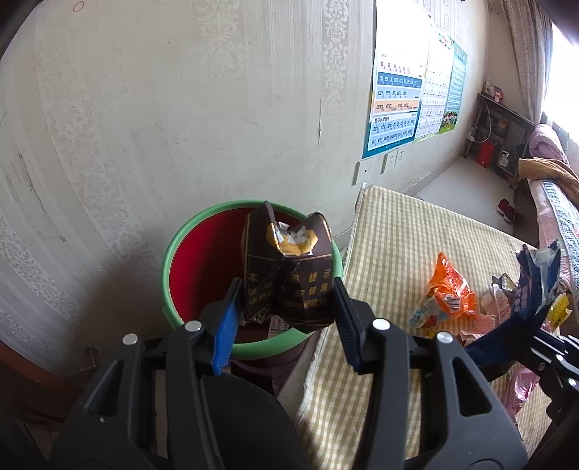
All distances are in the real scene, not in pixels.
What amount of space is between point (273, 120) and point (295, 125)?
59 millimetres

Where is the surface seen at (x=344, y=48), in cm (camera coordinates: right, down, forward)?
(12.8, -40.7, 37.5)

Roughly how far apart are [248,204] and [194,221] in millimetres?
91

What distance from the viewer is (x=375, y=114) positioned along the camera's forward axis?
57.6cm

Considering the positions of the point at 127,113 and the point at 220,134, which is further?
the point at 220,134

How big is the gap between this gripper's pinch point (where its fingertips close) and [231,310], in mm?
46

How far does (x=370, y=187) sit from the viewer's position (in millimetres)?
440

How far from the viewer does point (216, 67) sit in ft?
0.904

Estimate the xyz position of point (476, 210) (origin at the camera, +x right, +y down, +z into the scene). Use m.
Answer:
(1.269, -0.110, 1.098)

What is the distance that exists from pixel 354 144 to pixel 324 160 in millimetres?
123

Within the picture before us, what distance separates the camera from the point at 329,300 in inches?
3.98

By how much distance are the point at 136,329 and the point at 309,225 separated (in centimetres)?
64.8

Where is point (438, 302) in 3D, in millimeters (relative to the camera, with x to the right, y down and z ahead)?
(169, 84, 198)

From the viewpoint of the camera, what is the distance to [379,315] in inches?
9.80

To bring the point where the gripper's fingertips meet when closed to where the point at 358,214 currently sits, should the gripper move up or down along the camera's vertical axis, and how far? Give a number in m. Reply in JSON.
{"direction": "up", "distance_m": 0.058}

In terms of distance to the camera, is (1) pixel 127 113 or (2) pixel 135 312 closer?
(1) pixel 127 113

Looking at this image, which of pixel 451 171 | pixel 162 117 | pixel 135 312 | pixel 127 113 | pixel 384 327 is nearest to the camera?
pixel 384 327

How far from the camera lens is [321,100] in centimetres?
43.9

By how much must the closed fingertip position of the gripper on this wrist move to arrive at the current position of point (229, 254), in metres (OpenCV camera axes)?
(-0.110, 0.017, 0.280)

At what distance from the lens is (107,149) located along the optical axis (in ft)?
0.797

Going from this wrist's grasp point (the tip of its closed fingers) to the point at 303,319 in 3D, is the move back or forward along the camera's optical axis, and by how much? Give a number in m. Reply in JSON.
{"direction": "back", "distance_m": 0.034}

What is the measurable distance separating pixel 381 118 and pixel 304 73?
348mm

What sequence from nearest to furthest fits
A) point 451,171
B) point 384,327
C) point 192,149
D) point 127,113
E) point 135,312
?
point 384,327, point 127,113, point 192,149, point 135,312, point 451,171

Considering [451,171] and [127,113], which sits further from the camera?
[451,171]

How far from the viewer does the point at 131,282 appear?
0.401 m

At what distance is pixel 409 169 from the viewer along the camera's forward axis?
0.955 m

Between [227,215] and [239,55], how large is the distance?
10.88 inches
